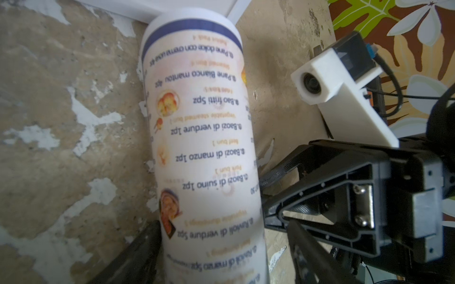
- the DIM SUM INN menu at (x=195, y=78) distance from fingertips (cm): 8
